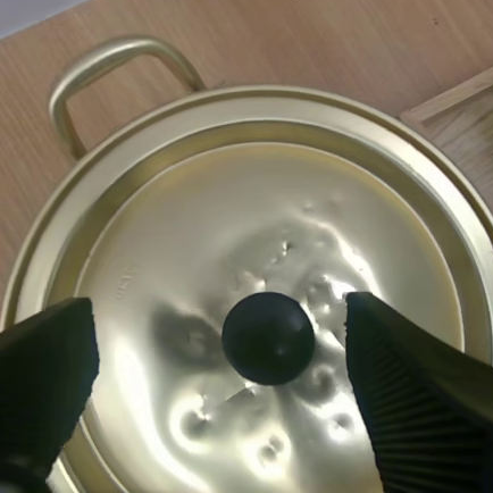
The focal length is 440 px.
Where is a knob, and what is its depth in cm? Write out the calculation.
Position in the image: (266, 337)
Edge pixels: (242, 299), (295, 378)
Apparent size = sqrt((295 - 242)**2 + (378 - 299)**2) = 95 px
Actual size ~ 2.7 cm
Depth = focal length * actual size / apparent size = 440 * 2.7 / 95 = 12.5 cm
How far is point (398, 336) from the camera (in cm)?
8.8
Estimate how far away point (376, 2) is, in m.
0.255
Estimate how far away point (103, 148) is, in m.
0.150
